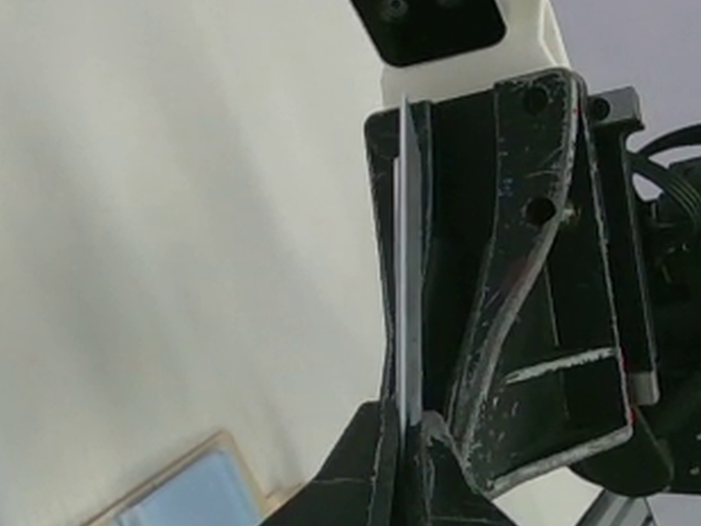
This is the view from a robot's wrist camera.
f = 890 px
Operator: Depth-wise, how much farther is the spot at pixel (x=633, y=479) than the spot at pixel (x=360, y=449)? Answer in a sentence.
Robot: The depth offset of the spot at pixel (x=633, y=479) relative to the spot at pixel (x=360, y=449) is 0.221 metres.
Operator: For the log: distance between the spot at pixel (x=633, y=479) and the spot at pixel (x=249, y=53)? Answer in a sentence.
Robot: A straight line from the spot at pixel (x=633, y=479) to the spot at pixel (x=249, y=53) would be 0.356 metres long.
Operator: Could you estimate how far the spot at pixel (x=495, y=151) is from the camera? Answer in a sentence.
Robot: The spot at pixel (x=495, y=151) is at a depth of 0.239 metres.
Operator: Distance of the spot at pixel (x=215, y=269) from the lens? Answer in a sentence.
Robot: From where the picture was taken, the spot at pixel (x=215, y=269) is about 0.469 metres away.
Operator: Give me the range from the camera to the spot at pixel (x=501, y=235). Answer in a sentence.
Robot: Along the camera's viewing axis, the spot at pixel (x=501, y=235) is 0.224 metres out.
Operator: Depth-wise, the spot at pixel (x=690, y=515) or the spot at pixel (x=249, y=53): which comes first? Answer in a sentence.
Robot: Depth-wise, of the spot at pixel (x=690, y=515) and the spot at pixel (x=249, y=53), the nearer is the spot at pixel (x=249, y=53).
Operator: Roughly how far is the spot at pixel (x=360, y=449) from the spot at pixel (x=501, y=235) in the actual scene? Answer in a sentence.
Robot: The actual distance between the spot at pixel (x=360, y=449) and the spot at pixel (x=501, y=235) is close to 0.116 metres.
